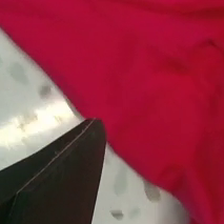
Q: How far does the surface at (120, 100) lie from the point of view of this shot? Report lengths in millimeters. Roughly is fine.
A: The distance between the lens and the surface at (120, 100) is 379 mm.
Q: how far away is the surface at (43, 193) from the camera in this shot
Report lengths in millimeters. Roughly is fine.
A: From where the picture was taken, the surface at (43, 193) is about 99 mm away.
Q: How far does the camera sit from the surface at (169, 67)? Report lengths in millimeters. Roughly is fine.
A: Along the camera's viewing axis, the surface at (169, 67) is 394 mm out.
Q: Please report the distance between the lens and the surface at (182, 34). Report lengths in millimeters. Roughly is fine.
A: The surface at (182, 34) appears at a camera distance of 396 mm.
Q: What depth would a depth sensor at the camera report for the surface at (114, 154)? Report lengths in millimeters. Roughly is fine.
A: Along the camera's viewing axis, the surface at (114, 154) is 379 mm out.
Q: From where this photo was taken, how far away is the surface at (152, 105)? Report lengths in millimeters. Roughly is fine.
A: Along the camera's viewing axis, the surface at (152, 105) is 385 mm out.
